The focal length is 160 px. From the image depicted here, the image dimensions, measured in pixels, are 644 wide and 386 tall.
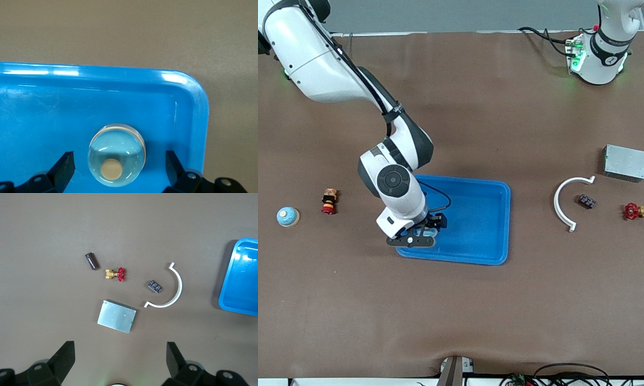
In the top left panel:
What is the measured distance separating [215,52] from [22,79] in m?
0.21

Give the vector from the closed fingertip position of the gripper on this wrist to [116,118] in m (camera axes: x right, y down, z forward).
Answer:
(-0.004, -0.035, 0.016)

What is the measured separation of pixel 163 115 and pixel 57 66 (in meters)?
0.12

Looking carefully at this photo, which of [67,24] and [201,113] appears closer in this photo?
[201,113]

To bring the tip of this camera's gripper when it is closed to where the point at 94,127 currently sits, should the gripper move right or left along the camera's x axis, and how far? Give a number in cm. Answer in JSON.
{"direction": "left", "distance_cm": 3.1}

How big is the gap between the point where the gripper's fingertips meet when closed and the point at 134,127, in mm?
33

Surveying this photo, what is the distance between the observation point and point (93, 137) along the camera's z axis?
0.17 meters

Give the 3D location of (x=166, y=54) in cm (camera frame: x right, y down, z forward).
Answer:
(4.0, -4.7, 17.2)

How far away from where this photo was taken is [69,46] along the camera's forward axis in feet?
0.59

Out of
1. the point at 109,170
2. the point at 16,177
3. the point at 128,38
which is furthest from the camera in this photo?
the point at 16,177

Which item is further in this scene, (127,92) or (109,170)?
(127,92)

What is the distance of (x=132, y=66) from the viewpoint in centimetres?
17.6

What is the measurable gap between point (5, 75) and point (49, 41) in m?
0.06

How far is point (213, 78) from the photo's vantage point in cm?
17.0

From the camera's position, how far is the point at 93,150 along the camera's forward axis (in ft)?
0.50

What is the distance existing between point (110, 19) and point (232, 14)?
13.0 cm

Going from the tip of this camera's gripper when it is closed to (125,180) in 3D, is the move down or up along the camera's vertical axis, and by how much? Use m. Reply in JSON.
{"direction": "down", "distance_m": 0.022}

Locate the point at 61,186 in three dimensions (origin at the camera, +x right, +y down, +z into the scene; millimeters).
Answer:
(-54, 70, 121)

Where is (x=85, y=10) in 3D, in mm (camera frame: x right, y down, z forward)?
(-51, -98, 175)

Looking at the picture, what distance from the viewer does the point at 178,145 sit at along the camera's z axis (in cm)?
16.7

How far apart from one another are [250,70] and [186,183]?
0.14m

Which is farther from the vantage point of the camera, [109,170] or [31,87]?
[31,87]

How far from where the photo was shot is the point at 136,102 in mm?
176

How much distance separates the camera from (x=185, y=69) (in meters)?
0.17

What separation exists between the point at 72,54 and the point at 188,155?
0.542ft

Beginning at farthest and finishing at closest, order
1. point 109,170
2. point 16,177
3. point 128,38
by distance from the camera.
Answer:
1. point 16,177
2. point 128,38
3. point 109,170

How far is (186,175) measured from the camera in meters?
0.10
